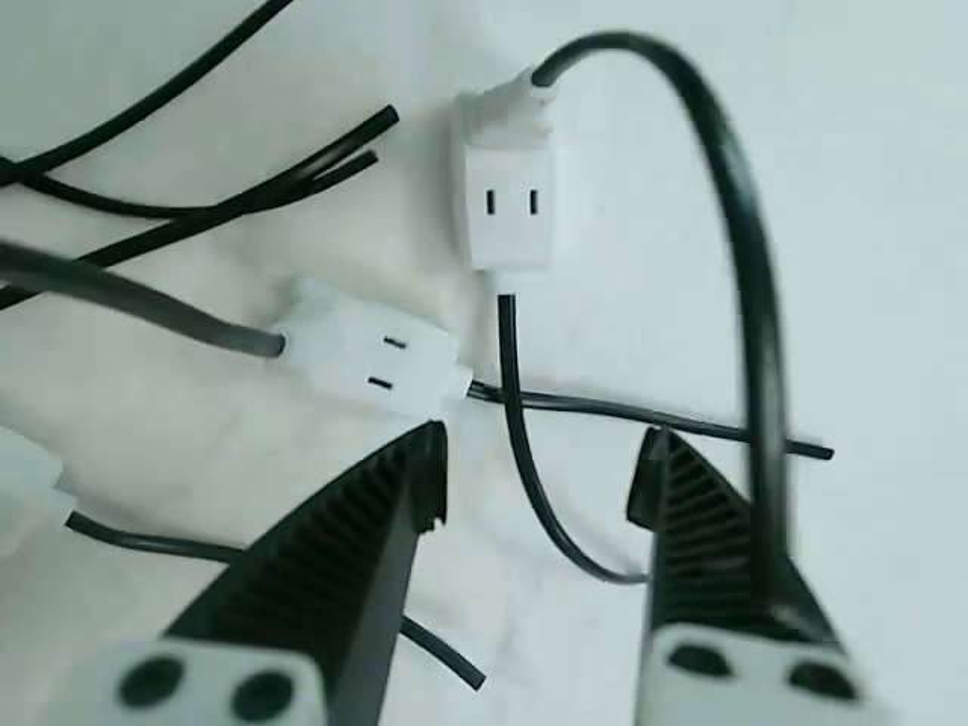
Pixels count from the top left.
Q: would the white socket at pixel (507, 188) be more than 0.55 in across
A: Yep
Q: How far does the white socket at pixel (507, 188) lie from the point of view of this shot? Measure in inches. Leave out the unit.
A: 8
